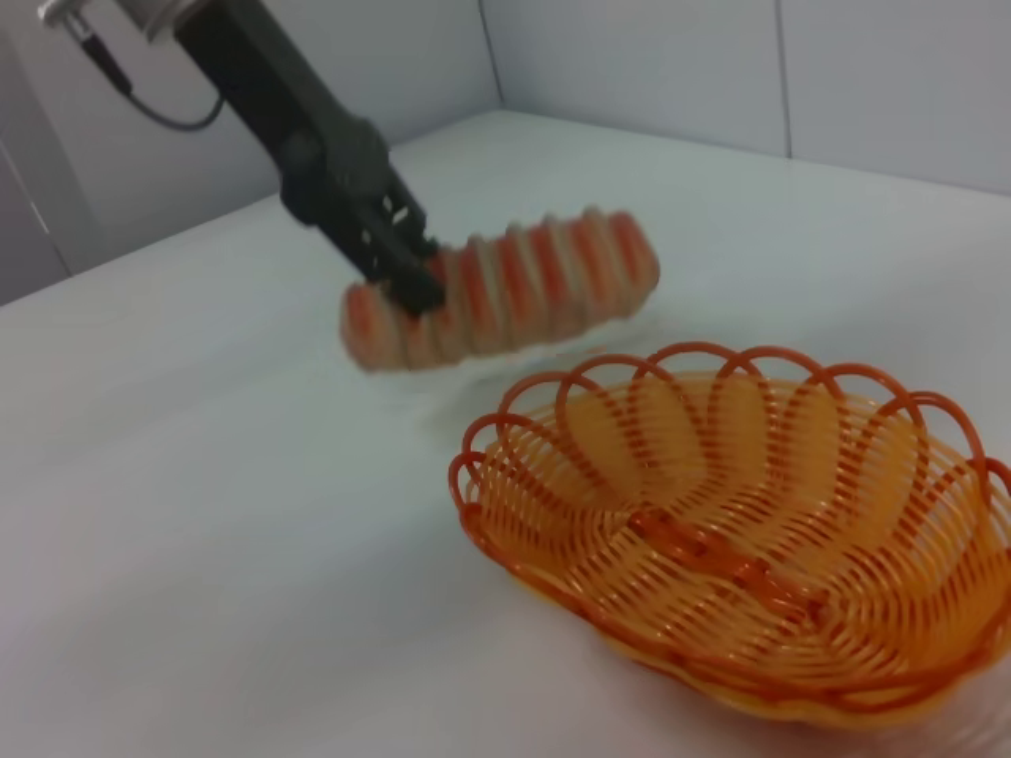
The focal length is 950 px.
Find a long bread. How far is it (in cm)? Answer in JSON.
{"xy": [506, 285], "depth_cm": 43.7}
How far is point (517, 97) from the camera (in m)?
0.985
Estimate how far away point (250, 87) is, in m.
0.394
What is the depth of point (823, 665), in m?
0.280
